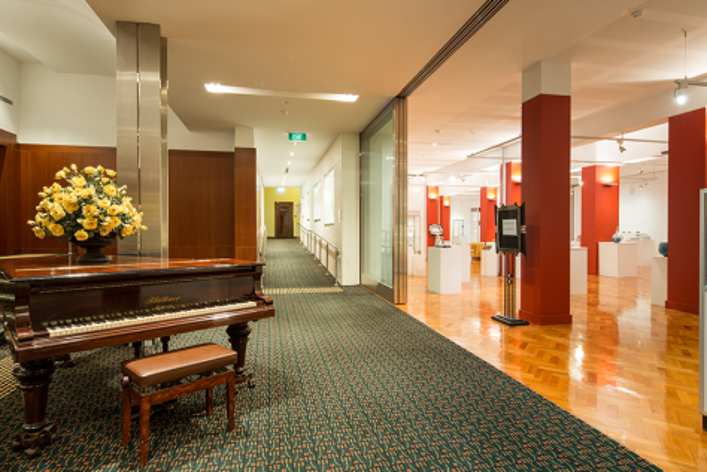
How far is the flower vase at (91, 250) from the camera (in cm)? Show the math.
Edge pixels: (71, 240), (115, 238)
Actual span ≈ 33.2 cm
Span in the image = √((115 − 71)² + (240 − 238)²) = 44 px
Focal length ≈ 360 px
Depth = focal length × actual span ÷ span in the image = 360 × 33.2 ÷ 44 = 271.6 cm
